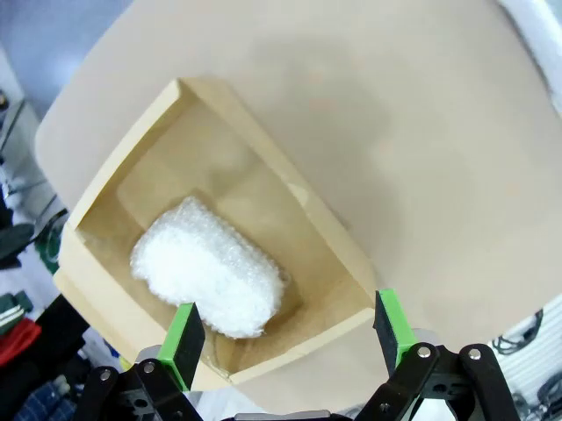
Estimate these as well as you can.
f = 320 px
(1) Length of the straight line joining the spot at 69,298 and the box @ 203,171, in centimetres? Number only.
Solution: 28.6
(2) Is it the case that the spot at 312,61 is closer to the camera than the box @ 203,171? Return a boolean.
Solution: true
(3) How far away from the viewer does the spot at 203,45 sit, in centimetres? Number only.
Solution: 26.9
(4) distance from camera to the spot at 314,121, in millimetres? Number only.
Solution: 285
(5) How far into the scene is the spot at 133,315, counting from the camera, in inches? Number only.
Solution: 11.6
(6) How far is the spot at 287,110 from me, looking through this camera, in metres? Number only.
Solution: 0.284
